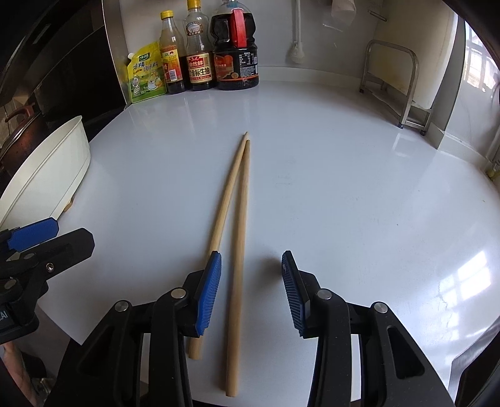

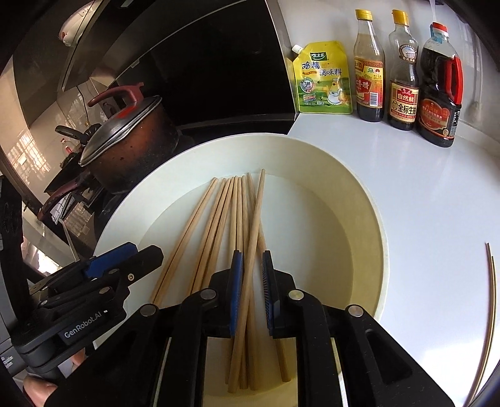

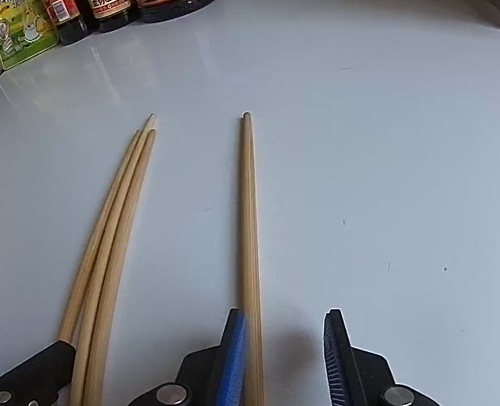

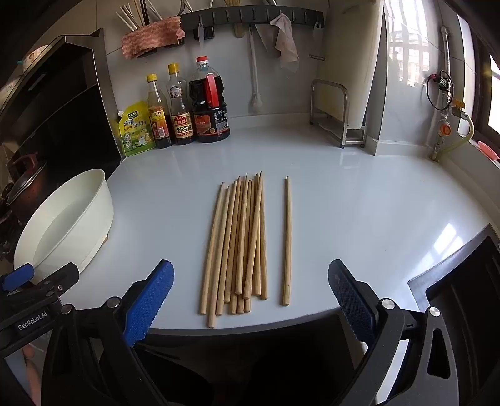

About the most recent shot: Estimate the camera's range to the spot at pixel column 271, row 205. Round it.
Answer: ~12 inches.
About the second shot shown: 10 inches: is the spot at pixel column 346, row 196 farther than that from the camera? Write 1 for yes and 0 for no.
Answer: 0
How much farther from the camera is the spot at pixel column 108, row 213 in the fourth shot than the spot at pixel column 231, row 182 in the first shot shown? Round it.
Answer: 4 inches.
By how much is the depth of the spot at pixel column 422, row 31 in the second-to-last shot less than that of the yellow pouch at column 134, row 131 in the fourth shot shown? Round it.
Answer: 10 inches.
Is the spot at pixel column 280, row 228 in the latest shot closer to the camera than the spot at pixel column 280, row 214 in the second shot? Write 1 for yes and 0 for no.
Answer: 0
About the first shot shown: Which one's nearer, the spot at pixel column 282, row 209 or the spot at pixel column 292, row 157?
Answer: The spot at pixel column 282, row 209.
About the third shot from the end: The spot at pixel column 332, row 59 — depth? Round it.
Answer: ~11 inches.
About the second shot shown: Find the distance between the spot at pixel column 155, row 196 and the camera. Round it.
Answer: ~10 inches.
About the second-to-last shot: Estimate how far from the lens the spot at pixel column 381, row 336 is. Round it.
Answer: ~5 inches.
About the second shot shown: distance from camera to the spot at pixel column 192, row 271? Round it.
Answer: ~7 inches.
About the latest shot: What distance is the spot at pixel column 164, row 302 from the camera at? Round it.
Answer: ~8 inches.
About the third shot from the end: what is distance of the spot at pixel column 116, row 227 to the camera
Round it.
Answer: ~8 inches.
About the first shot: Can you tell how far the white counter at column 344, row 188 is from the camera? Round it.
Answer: ~7 inches.
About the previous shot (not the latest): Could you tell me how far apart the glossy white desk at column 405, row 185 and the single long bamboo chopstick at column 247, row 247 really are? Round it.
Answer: ~3 inches.
